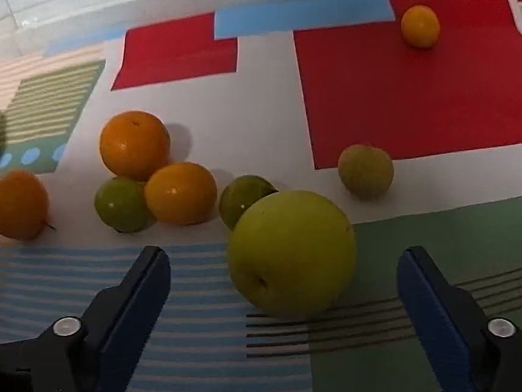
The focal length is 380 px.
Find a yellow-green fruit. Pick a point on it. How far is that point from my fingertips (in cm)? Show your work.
Where the fingertips would meet: pixel (286, 250), depth ≈ 12.9 cm
Yellow-green fruit: pixel (293, 243), depth ≈ 12.3 cm
Ahead = object depth − fingertip depth = 12.3 − 12.9 = -0.6 cm
Right of the fingertips ≈ 0.2 cm
Down from the fingertips ≈ -0.4 cm
Total distance = √(ahead² + right² + down²) = √((-0.6)² + 0.2² + (-0.4)²) = 0.7 cm
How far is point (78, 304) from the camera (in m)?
0.15
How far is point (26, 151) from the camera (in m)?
0.24
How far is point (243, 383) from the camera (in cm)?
12.6
